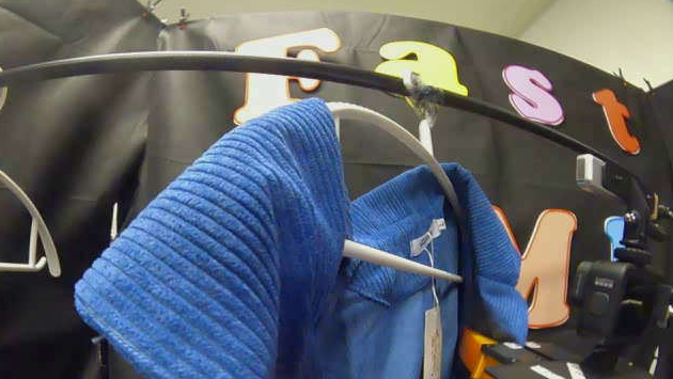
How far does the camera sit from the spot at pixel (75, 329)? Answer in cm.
Looks like 45.4 centimetres.
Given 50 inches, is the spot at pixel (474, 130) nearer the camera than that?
Yes
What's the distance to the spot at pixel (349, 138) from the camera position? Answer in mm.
That's 735 millimetres.
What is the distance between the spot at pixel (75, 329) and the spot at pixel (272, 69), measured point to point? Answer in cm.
The distance is about 62.9 centimetres.
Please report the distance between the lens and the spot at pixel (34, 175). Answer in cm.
39.9 centimetres.
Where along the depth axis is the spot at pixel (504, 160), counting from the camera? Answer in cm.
Estimated at 72.4 centimetres.
